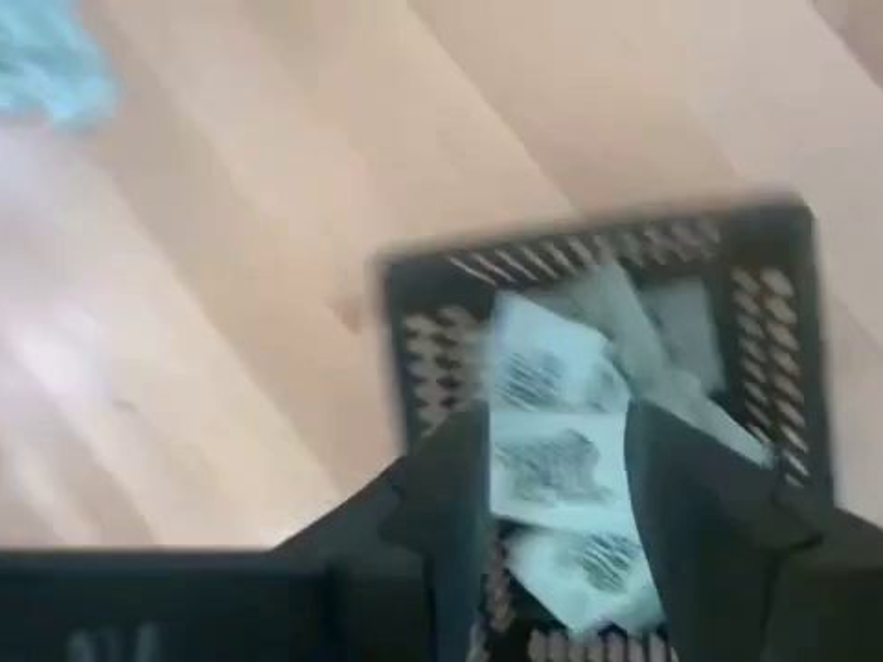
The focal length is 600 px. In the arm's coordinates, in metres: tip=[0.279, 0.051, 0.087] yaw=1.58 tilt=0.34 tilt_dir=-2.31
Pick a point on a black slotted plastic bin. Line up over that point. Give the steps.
Black slotted plastic bin: at (742, 247)
Spot straight below the gripper: (586, 365)
Error right in the picture: about 0.042 m
Error up in the picture: about 0.035 m
Picture right, in the arm's axes = (cos(yaw), sin(yaw)) = (cos(1.58), sin(1.58)) = (-0.009, 1.000)
Picture up, in the arm's axes = (-sin(yaw), cos(yaw)) = (-1.000, -0.009)
Move = error right * picture right + error up * picture up = 0.042 * (-0.009, 1.000) + 0.035 * (-1.000, -0.009) = (-0.035, 0.042) m
Target = tip + move = (0.279, 0.051) + (-0.035, 0.042) = (0.244, 0.093) m
Distance to move = sqrt((-0.035)^2 + 0.042^2) = 0.055 m
Lined up already (within 0.02 m)? 0.055 >= 0.02, so no
